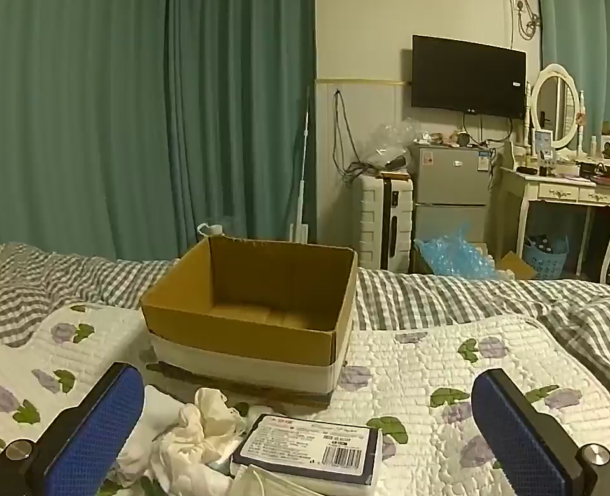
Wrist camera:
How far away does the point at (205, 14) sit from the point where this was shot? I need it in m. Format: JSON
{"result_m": 2.06}
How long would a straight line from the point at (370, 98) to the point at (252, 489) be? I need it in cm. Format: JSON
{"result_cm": 217}
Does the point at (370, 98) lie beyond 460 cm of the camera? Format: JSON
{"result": false}
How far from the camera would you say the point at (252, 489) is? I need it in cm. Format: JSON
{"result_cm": 26}
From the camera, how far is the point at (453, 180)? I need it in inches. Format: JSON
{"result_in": 73}
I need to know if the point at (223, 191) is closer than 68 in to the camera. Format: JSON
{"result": false}
